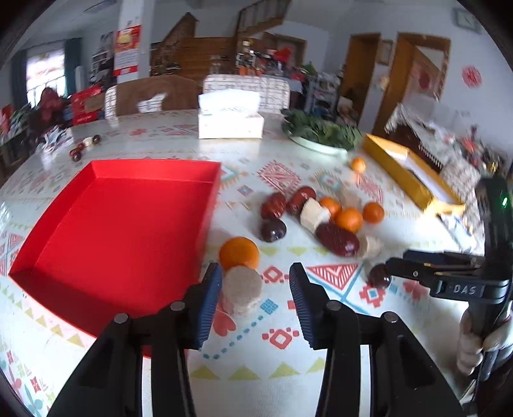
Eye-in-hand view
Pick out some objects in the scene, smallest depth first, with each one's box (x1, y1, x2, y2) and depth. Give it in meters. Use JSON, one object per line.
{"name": "orange fruit", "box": [219, 236, 259, 272], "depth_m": 0.165}
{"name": "dark round fruit", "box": [368, 263, 391, 289], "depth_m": 0.172}
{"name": "dark round fruit", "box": [261, 219, 287, 243], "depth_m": 0.200}
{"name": "orange fruit", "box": [335, 207, 363, 233], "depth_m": 0.211}
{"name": "red date", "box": [261, 192, 287, 220], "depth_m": 0.219}
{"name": "orange fruit", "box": [319, 197, 342, 218], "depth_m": 0.231}
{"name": "red date", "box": [287, 186, 316, 216], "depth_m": 0.234}
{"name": "orange fruit", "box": [362, 202, 385, 224], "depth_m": 0.244}
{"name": "orange fruit", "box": [350, 157, 366, 174], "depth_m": 0.360}
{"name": "white tissue box", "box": [198, 112, 264, 139], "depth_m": 0.372}
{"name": "white plate", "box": [289, 136, 348, 161], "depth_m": 0.419}
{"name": "yellow box", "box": [363, 134, 465, 215], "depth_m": 0.440}
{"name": "green leafy vegetable", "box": [282, 109, 362, 150], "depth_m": 0.440}
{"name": "wooden chair", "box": [105, 75, 198, 119], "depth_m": 0.648}
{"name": "wooden chair", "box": [203, 74, 290, 114], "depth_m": 0.811}

